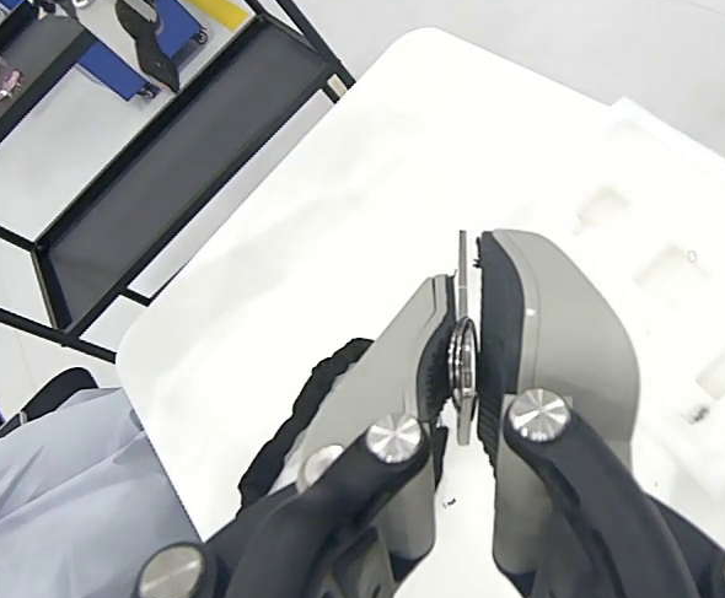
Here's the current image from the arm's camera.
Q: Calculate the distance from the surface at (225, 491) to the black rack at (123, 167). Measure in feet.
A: 3 feet.
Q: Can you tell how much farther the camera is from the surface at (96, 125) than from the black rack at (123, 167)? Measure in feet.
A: 3 feet.
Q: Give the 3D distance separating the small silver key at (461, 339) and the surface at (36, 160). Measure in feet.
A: 9 feet.
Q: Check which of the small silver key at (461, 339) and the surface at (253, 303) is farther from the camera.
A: The surface at (253, 303).
